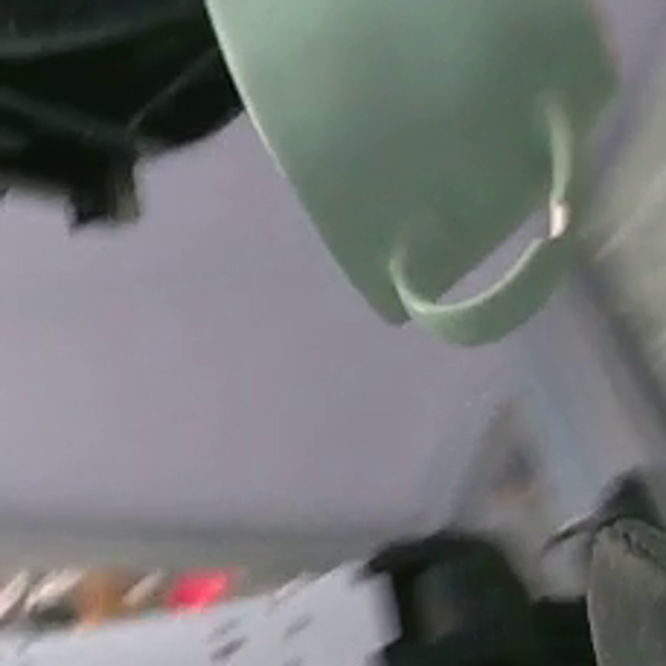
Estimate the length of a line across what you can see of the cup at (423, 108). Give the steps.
Actual size ≈ 6.7 cm
Edges: (277, 159), (607, 45)
Size in the image = √((607 − 277)² + (159 − 45)²) = 349 px
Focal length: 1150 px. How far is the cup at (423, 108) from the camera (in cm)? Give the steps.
Depth = focal length × actual size ÷ size in the image = 1150 × 6.7 ÷ 349 = 22.1 cm
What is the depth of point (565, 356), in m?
0.626
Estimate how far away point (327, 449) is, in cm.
82.7
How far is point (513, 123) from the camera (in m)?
0.214
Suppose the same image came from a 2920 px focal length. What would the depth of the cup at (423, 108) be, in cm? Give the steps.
Depth = focal length × actual size ÷ size in the image = 2920 × 6.7 ÷ 349 = 56.1 cm
